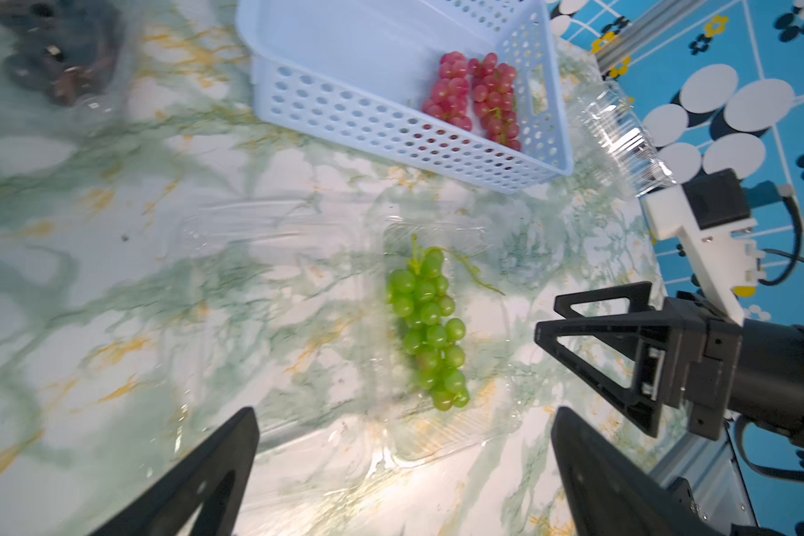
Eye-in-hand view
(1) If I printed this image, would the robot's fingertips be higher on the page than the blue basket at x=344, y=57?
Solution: no
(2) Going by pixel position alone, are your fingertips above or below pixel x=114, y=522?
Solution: above
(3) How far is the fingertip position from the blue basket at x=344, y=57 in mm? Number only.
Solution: 337
